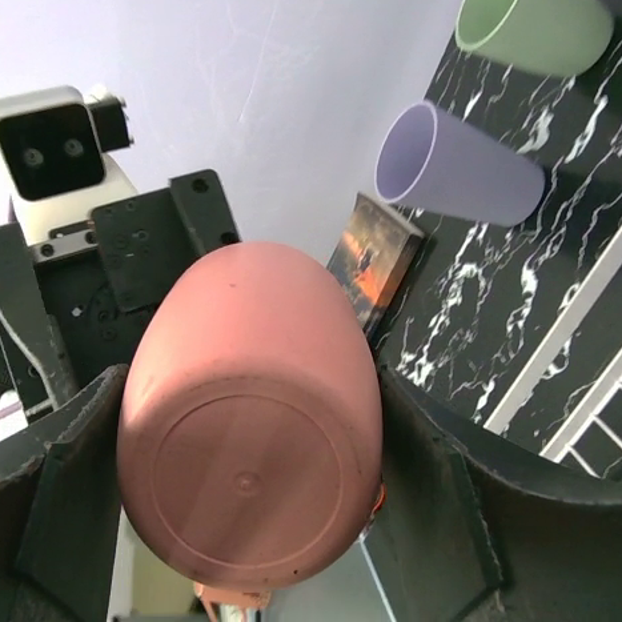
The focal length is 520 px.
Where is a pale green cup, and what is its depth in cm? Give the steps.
Position in the image: (540, 28)
Endpoints: (456, 29), (613, 29)
Apparent size = 613 - 456 = 157 px
Actual size: about 12.1 cm
Distance from the camera = focal length * actual size / apparent size = 520 * 12.1 / 157 = 40.1 cm
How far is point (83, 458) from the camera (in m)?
0.091
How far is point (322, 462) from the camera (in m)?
0.101
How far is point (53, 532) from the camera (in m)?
0.079
